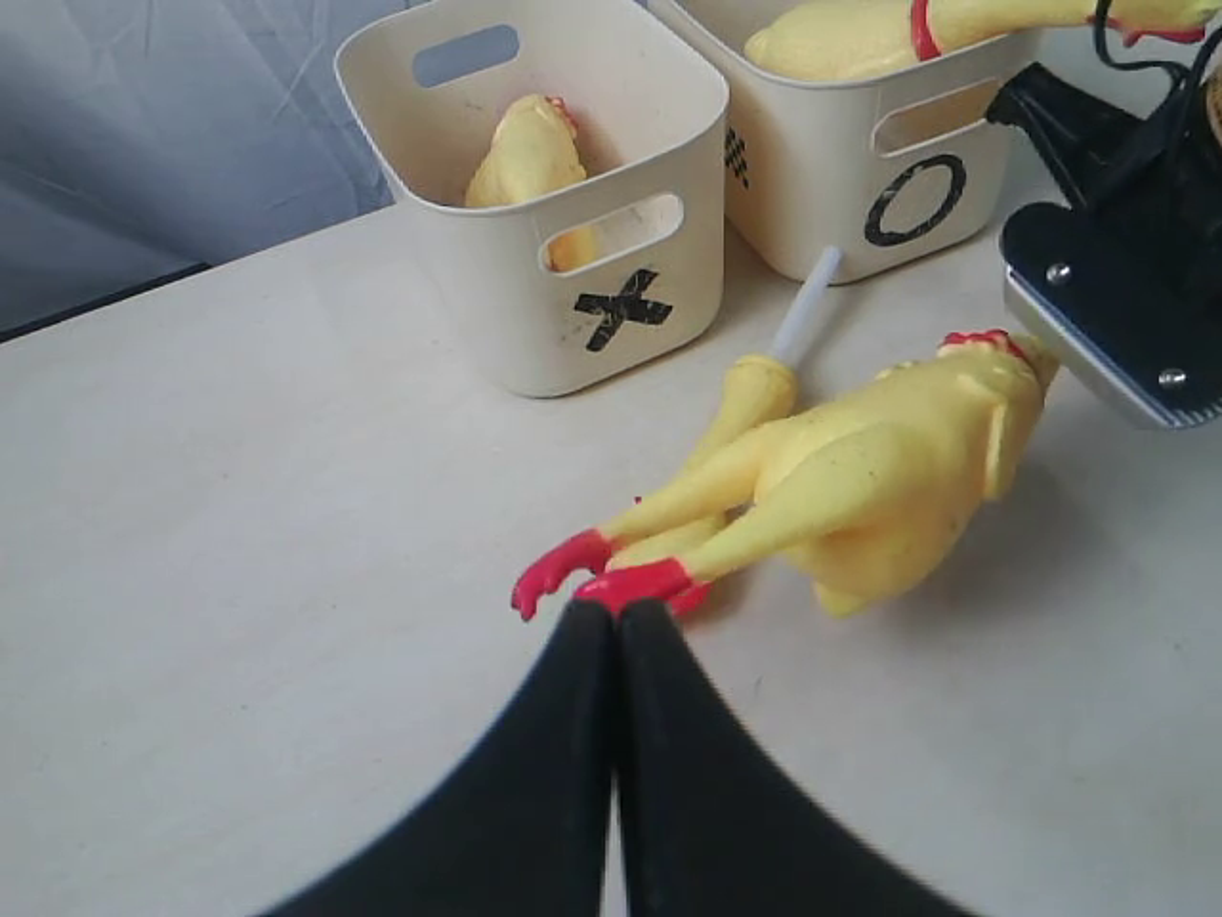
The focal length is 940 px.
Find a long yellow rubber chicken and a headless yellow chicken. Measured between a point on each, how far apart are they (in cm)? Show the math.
Long yellow rubber chicken: at (867, 486), depth ≈ 32.1 cm
Headless yellow chicken: at (531, 161), depth ≈ 57.7 cm
Gap across the image ≈ 22.5 cm
Depth gap = 57.7 - 32.1 = 25.6 cm
Straight-line distance = sqrt(gap across the image^2 + depth gap^2) = sqrt(22.5^2 + 25.6^2) = 34.1 cm
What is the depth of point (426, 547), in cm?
49.3
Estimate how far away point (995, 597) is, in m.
0.43
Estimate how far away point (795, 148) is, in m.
0.51
